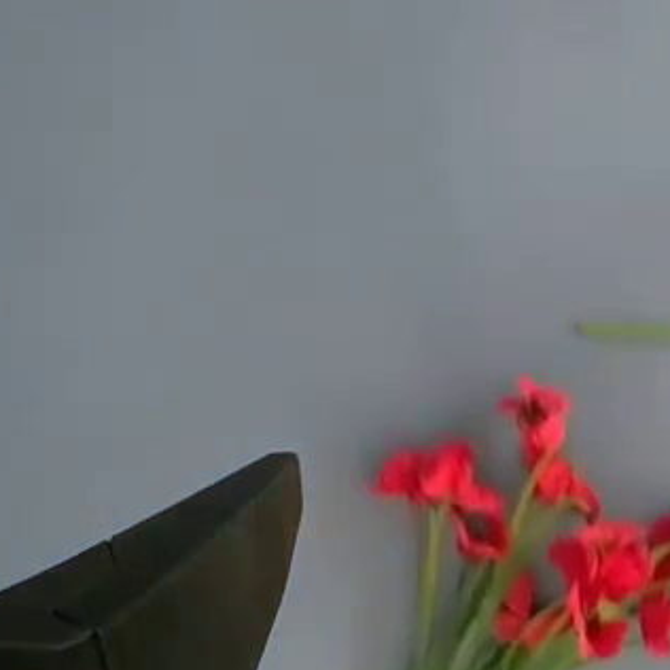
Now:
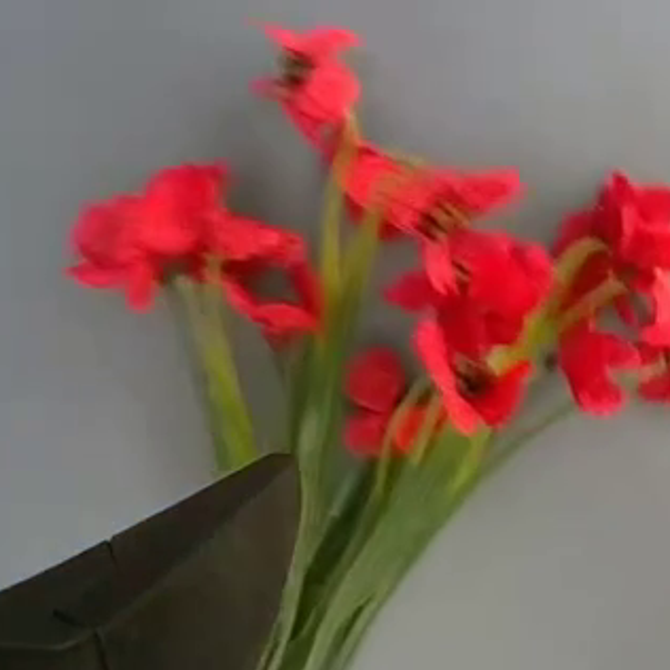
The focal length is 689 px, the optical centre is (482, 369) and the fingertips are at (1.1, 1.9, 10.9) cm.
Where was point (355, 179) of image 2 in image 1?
[544, 477]
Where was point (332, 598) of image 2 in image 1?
out of view
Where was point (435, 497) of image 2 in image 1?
out of view
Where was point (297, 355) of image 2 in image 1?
[481, 572]
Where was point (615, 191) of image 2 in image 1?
out of view
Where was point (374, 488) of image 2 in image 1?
[501, 661]
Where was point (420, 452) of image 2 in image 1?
[541, 649]
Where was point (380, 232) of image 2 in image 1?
[549, 510]
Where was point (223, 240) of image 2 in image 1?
[468, 503]
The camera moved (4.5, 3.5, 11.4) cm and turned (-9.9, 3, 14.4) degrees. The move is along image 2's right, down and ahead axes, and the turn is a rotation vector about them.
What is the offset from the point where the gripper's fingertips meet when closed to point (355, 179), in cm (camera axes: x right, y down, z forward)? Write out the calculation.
In image 1: (544, 477)
Lens distortion: small
Corrected for the turn = (544, 477) rotated by (9.9, -3, -14.4) degrees = (517, 344)
Disparity in y = 344 - 179 = 165 px
Pixels from centre = 344 - 369 = -25 px
Depth = (focal length * move down - pixels from centre * move ahead) / disparity = (689 * 3.5 - (-25) * 11.4) / 165 = (2411.5 - (-285)) / 165 = 2696.5 / 165 = 16.3 cm
Right of the camera = (x - centre x) * depth / focal length = (355 - 482) * 16.3 / 689 = -3.0 cm
Down from the camera = (y - centre y) * depth / focal length = (179 - 369) * 16.3 / 689 = -4.5 cm
Offset = (right, down, depth) - fingertips = (-3.0, -4.5, 16.3) - (1.1, 1.9, 10.9) = (-4.1, -6.4, 5.4) cm
Between the fingers? no
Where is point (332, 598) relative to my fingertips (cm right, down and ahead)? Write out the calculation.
In image 1: out of view, so can't triangulate
Estimated depth ~ 17.7 cm
Right of the camera = (x - centre x) * depth / focal length = (332 - 482) * 17.7 / 689 = -3.9 cm
Down from the camera = (y - centre y) * depth / focal length = (598 - 369) * 17.7 / 689 = 5.9 cm
Offset = (right, down, depth) - fingertips = (-3.9, 5.9, 17.7) - (1.1, 1.9, 10.9) = (-5.0, 4.0, 6.8) cm
Between the fingers? no
